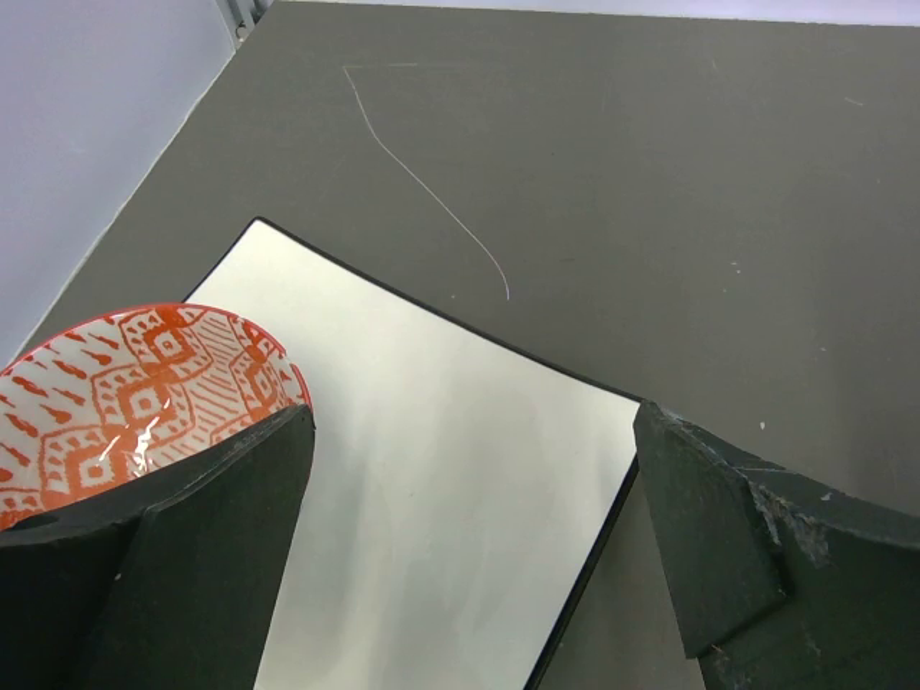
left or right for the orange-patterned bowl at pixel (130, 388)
left
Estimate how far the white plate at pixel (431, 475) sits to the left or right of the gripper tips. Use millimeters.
15 to the left
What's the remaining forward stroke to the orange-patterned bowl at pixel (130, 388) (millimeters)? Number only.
43
